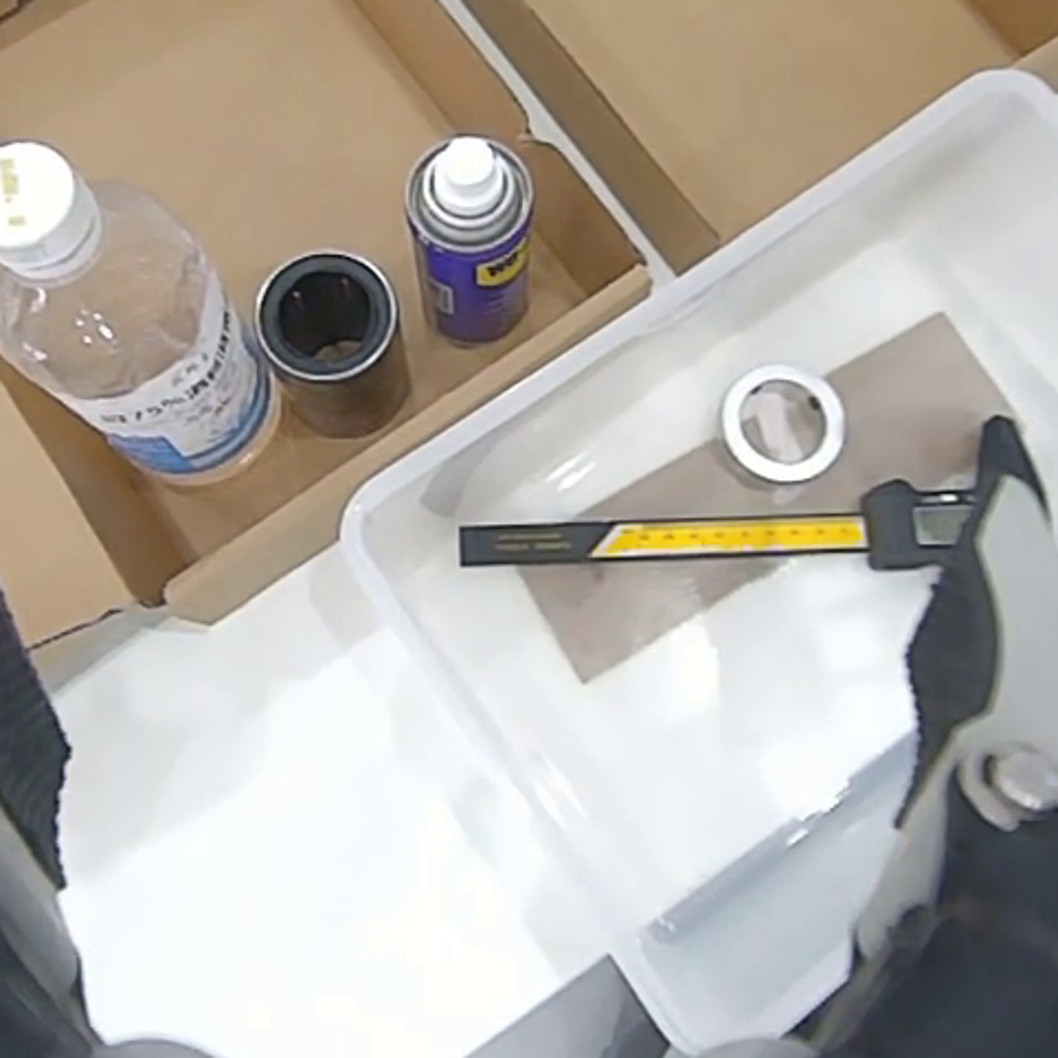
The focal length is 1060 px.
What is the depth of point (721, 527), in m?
0.414
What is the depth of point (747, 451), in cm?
41.4
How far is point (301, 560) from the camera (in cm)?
41.5
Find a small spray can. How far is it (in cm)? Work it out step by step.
Pixel: (470, 196)
Endpoints: (413, 240), (530, 240)
Apparent size = 530 − 413 = 117 px
Physical size ≈ 4.0 cm
Distance from the camera = focal length × physical size / apparent size = 1060 × 4.0 / 117 = 36.2 cm
